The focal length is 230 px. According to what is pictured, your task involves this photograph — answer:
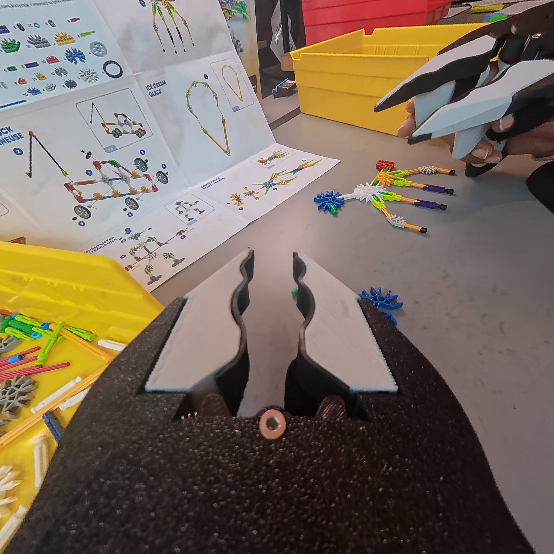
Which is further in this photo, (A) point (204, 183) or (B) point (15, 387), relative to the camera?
(A) point (204, 183)

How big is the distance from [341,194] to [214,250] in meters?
0.174

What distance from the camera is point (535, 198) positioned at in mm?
254

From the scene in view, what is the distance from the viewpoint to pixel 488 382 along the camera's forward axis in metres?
0.151

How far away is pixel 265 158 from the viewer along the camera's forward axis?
0.404 m

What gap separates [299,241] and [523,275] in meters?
0.198

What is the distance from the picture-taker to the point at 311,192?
32.0 cm

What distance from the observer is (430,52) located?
44.1cm

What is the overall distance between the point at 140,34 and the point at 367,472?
44.0 cm

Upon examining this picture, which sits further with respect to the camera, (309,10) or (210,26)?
(309,10)

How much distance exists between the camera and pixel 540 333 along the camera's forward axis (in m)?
0.166

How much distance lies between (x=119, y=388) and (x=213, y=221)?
0.881ft

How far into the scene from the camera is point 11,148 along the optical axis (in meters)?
0.233

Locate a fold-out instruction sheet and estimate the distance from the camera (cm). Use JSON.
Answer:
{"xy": [168, 125], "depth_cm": 32.6}

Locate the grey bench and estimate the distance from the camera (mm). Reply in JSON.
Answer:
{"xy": [449, 329], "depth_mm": 176}

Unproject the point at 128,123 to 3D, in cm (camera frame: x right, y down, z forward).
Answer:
(-18.8, -19.4, 29.4)

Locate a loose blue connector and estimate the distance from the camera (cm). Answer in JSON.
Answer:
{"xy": [382, 301], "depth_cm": 19.7}

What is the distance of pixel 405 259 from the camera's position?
225 millimetres

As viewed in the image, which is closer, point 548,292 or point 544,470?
point 544,470

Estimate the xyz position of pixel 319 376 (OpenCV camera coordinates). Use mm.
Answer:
(13, 30, 69)

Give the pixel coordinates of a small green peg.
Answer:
(294, 291)
